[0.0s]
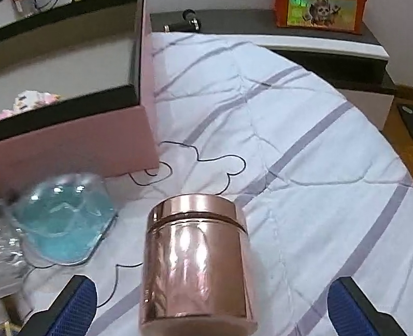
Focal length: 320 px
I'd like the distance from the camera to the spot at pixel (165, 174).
19.1cm
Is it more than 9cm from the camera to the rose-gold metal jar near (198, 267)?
yes
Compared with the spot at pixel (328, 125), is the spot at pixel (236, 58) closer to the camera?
no
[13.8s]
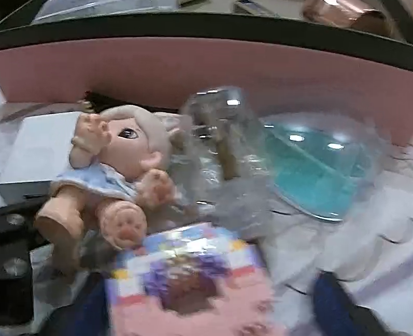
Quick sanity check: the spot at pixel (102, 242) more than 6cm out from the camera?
yes
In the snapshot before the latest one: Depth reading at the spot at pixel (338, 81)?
99.4cm
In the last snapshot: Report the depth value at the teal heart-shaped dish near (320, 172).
13.5cm
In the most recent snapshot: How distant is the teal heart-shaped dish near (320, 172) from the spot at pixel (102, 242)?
9.9cm
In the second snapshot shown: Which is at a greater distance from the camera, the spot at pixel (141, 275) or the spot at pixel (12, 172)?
the spot at pixel (12, 172)
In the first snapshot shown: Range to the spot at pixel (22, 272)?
14.7cm
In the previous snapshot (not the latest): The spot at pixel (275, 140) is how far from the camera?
20.1cm
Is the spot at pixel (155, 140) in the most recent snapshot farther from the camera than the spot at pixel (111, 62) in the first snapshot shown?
no
